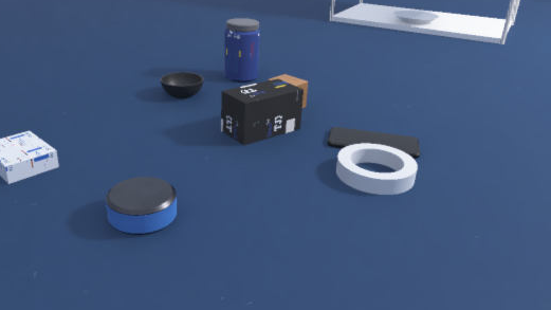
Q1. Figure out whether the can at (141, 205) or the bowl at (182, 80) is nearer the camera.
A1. The can is closer to the camera.

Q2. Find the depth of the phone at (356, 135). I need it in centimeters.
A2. 84.3 centimeters, roughly.

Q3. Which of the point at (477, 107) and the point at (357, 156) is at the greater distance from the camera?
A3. I think the point at (477, 107).

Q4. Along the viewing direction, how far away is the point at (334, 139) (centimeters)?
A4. The depth is 82.6 centimeters.

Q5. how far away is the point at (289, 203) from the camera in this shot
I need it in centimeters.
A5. Estimated at 65.7 centimeters.

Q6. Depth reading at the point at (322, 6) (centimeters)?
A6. 193.0 centimeters or so.

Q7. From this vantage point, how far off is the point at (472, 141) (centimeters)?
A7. Maybe 87.0 centimeters.

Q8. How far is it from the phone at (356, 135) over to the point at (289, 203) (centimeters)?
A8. About 24.0 centimeters apart.

